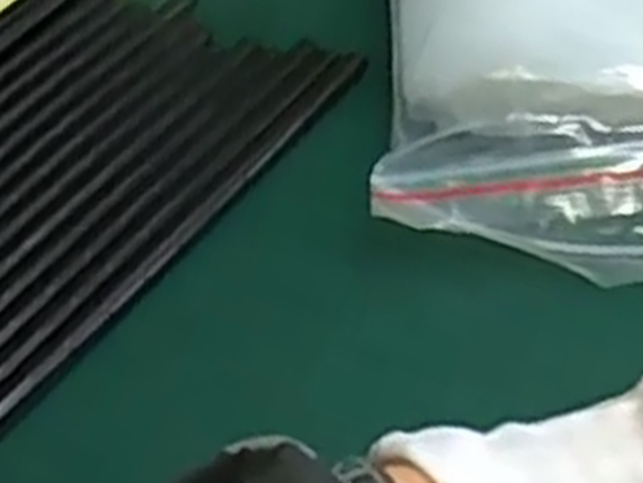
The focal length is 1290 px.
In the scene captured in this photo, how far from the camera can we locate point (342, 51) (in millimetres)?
393

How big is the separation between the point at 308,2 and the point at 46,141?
97 mm

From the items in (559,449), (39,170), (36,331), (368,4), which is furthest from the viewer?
(368,4)

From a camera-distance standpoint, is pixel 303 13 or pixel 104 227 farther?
pixel 303 13

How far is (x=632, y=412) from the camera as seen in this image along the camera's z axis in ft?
0.917

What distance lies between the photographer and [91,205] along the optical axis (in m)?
0.357

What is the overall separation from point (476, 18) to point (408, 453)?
0.144 m

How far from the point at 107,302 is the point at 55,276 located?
1.7 cm

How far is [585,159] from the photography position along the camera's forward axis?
0.316m

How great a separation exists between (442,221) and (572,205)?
4.9cm

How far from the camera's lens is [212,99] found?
0.385 meters

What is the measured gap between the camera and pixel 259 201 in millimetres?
359

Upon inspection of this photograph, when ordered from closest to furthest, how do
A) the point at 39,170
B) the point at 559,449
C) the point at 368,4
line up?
the point at 559,449
the point at 39,170
the point at 368,4

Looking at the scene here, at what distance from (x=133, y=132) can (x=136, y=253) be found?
4.7 centimetres

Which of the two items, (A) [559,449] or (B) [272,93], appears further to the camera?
(B) [272,93]

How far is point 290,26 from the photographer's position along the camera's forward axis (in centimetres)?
40.3

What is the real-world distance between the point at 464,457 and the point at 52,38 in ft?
0.705

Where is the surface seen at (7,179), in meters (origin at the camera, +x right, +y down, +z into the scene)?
(-0.089, -0.018, 0.364)

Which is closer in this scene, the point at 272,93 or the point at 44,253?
the point at 44,253

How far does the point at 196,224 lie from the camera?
0.353 metres

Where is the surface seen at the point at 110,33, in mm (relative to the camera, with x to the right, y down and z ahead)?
(-66, -65, 406)

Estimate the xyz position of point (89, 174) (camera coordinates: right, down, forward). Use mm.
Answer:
(-66, -19, 365)

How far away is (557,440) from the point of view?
26.8cm
